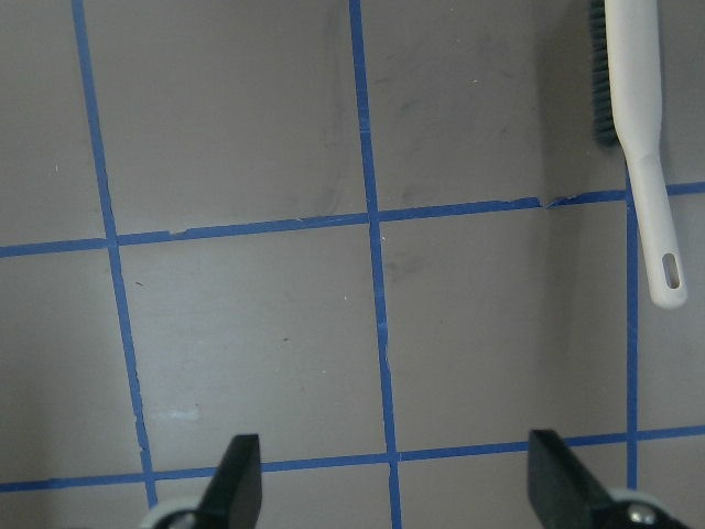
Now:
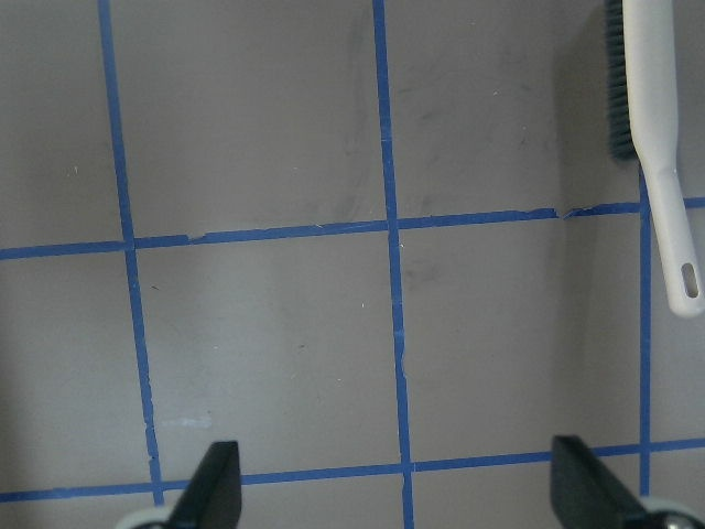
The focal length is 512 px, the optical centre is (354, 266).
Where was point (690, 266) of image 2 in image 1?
[671, 256]
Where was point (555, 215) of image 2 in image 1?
[539, 204]
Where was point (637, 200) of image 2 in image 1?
[623, 187]
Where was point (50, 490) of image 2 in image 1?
[45, 481]
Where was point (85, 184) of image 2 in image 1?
[66, 182]
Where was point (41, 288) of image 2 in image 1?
[28, 285]
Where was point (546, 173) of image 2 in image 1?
[529, 162]
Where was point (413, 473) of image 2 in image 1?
[399, 462]
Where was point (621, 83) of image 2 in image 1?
[604, 67]
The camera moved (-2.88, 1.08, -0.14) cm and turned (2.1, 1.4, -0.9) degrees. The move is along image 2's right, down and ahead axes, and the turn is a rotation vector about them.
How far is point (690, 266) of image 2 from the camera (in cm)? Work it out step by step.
In image 1: (671, 256)
Lens distortion: small
Corrected for the turn = (671, 256) rotated by (-2.1, -1.4, 0.9) degrees = (654, 280)
Parallax in x = 654 − 690 = -36 px
Pixels from centre = 654 − 354 = 300 px
Depth = (focal length × move right − pixels from centre × move ahead) / parallax = (512 × (-2.88) − 300 × (-0.14)) / (-36) = (-1474.56 − (-42)) / (-36) = -1432.56 / (-36) = 39.8 cm
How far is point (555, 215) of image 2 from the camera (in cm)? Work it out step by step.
In image 1: (539, 204)
Lens distortion: small
Corrected for the turn = (539, 204) rotated by (-2.1, -1.4, 0.9) degrees = (525, 226)
Parallax in x = 525 − 555 = -30 px
Pixels from centre = 525 − 354 = 171 px
Depth = (focal length × move right − pixels from centre × move ahead) / parallax = (512 × (-2.88) − 171 × (-0.14)) / (-30) = (-1474.56 − (-23.94)) / (-30) = -1450.62 / (-30) = 48.4 cm
